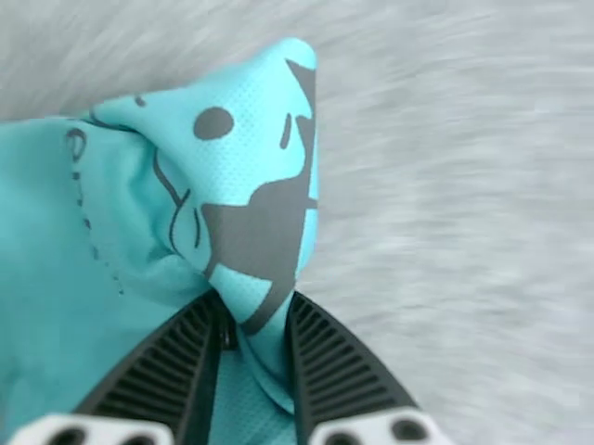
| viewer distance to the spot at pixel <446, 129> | 8.2 in |
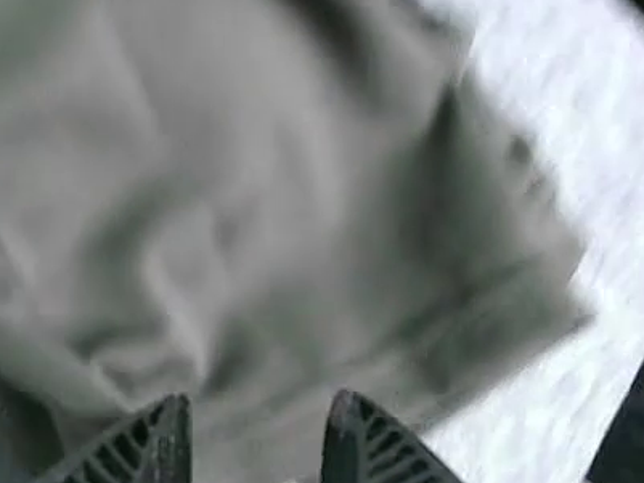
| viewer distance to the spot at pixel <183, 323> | 7.2 in |
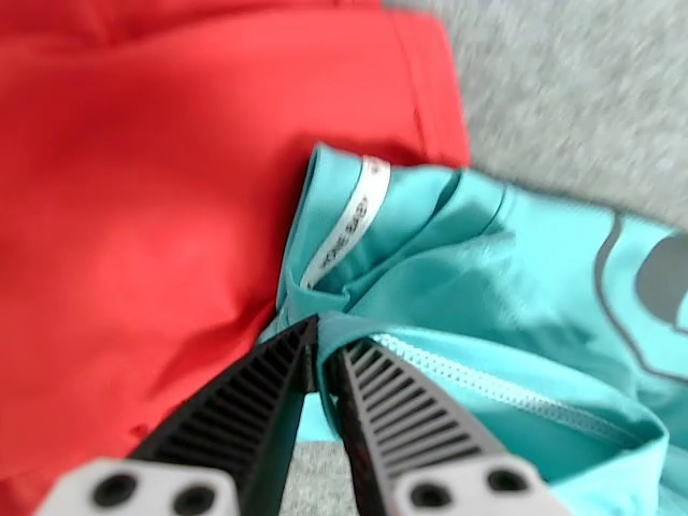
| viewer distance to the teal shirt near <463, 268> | 6.6 in |
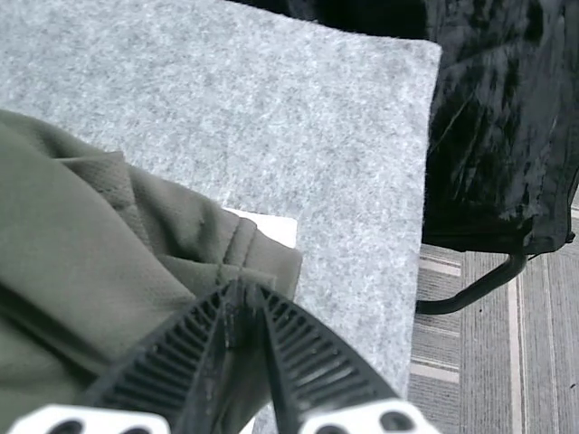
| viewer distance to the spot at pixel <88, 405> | 3.0 in |
